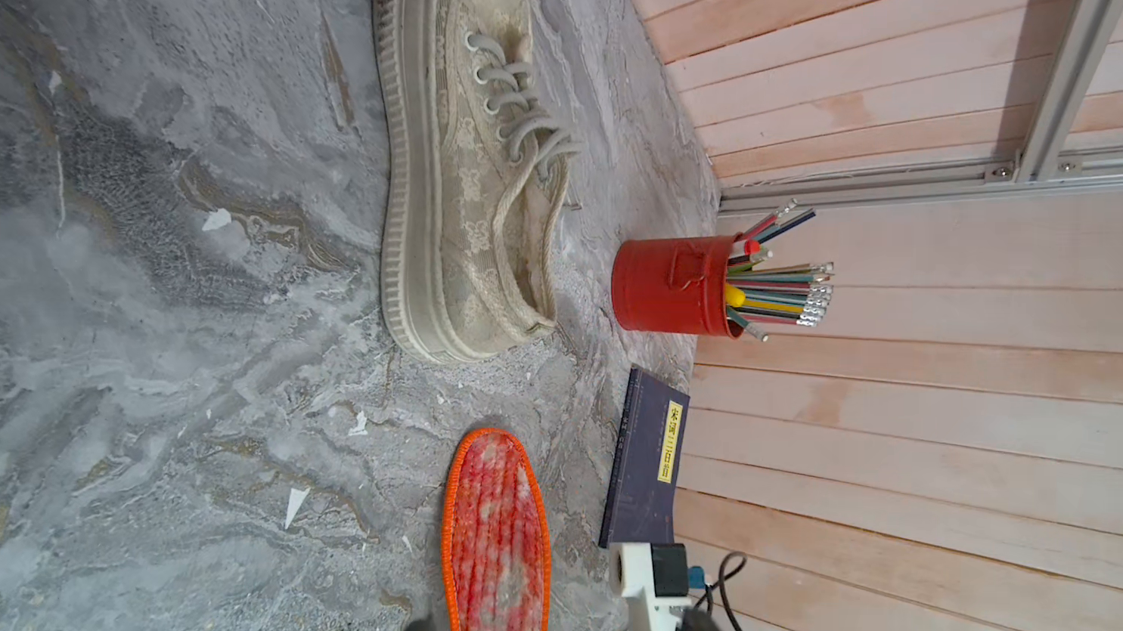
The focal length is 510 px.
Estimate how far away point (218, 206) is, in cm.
21.9
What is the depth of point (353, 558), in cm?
28.6
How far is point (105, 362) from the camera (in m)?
0.192
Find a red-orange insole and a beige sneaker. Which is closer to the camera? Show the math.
Red-orange insole: pixel (494, 527), depth ≈ 36.9 cm
Beige sneaker: pixel (479, 146), depth ≈ 26.4 cm
Comparison: 26.4 < 36.9
Closer to the camera: beige sneaker
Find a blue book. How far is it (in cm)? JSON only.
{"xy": [656, 407], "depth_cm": 58.4}
